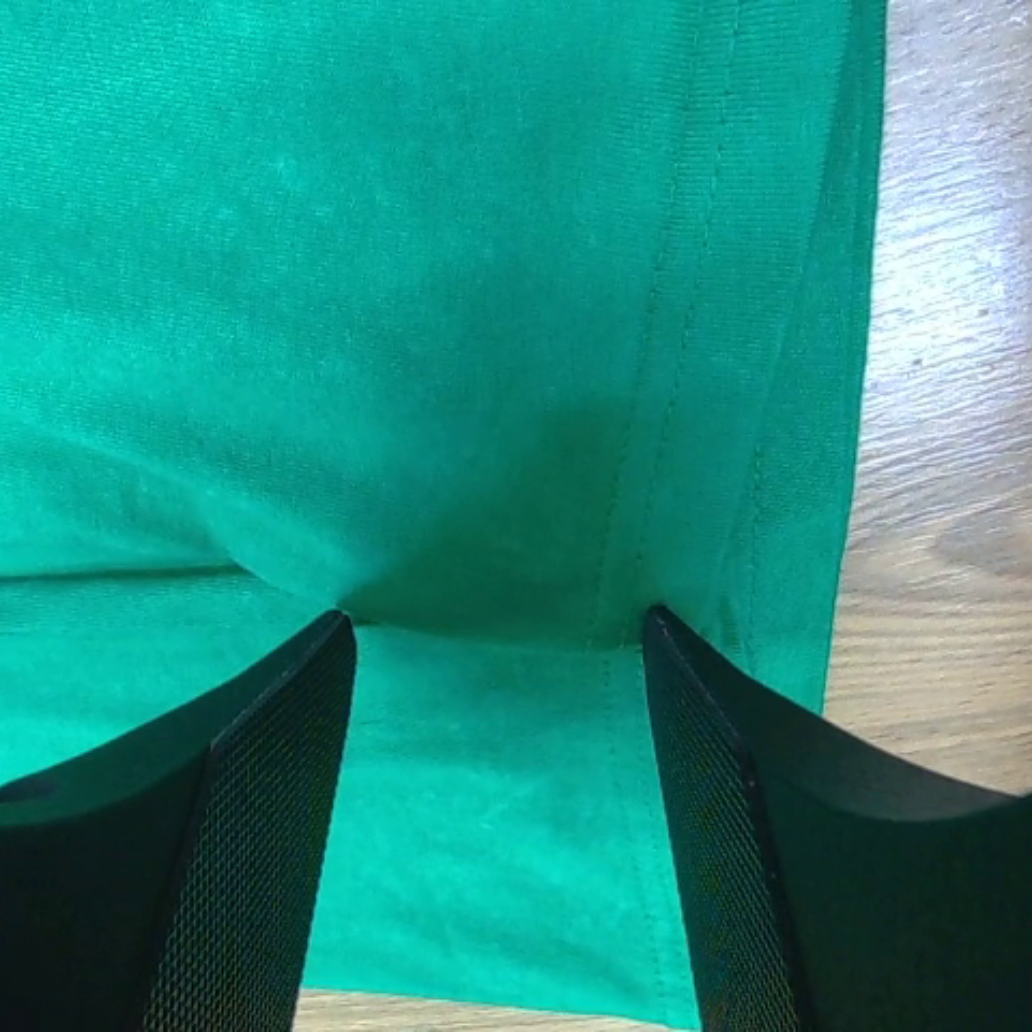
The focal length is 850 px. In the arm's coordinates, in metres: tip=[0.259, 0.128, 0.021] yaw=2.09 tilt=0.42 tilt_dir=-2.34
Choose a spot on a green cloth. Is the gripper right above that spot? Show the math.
Green cloth: pixel (433, 317)
Where the gripper would land: (498, 615)
Gap right in the picture ~ -0.008 m
Gap up in the picture ~ 0.054 m
Picture right, in the arm's axes = (cos(yaw), sin(yaw)) = (cos(2.09), sin(2.09)) = (-0.496, 0.868)
Picture up, in the arm's axes = (-sin(yaw), cos(yaw)) = (-0.868, -0.496)
Move = gap right * picture right + gap up * picture up = -0.008 * (-0.496, 0.868) + 0.054 * (-0.868, -0.496) = (-0.043, -0.034) m
New position = tip + move = (0.259, 0.128) + (-0.043, -0.034) = (0.216, 0.094) m
Length of the move = sqrt((-0.043)**2 + (-0.034)**2) = 0.055 m
Lined up (within 0.02 m)? 0.055 >= 0.02, so no
